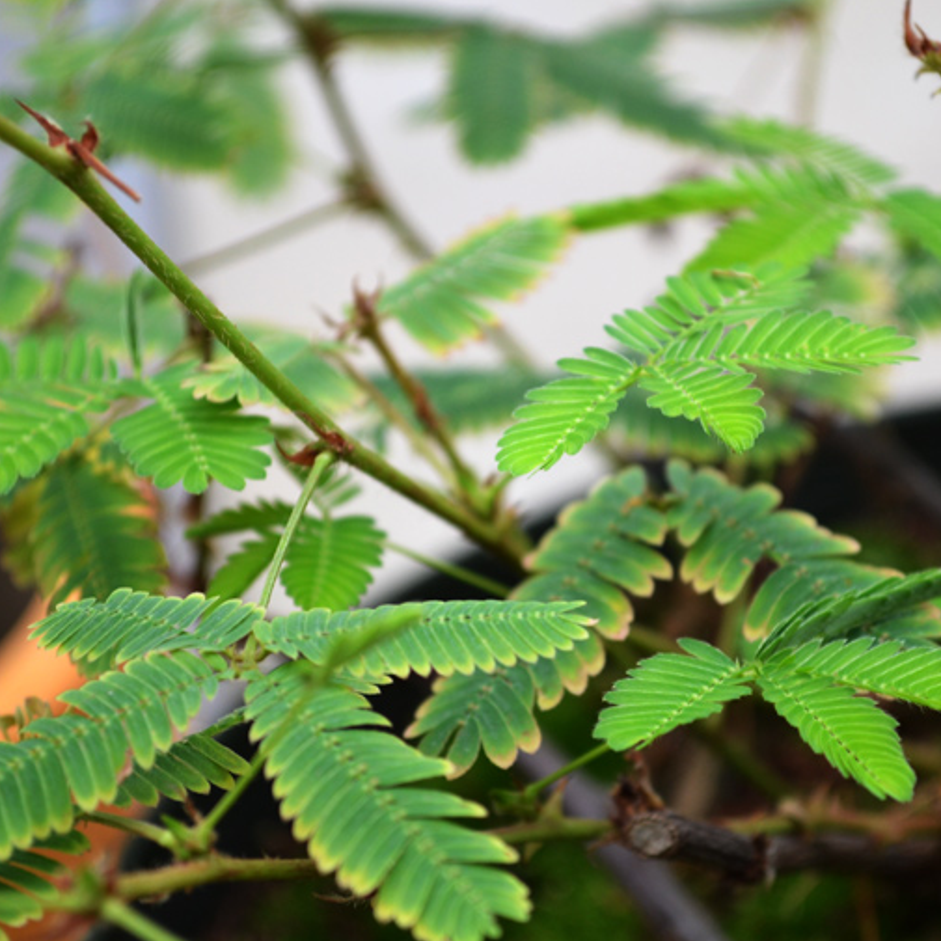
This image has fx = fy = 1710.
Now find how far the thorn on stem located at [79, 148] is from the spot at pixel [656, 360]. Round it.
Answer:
Approx. 8 cm.
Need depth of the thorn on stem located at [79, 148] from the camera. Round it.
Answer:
Approx. 22 cm.
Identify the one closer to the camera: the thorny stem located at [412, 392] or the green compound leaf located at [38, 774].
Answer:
The green compound leaf.
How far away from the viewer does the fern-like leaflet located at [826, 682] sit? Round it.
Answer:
Approx. 22 cm.
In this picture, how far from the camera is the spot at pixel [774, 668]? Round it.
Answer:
Approx. 22 cm.
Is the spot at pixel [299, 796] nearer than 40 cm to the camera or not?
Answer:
Yes.
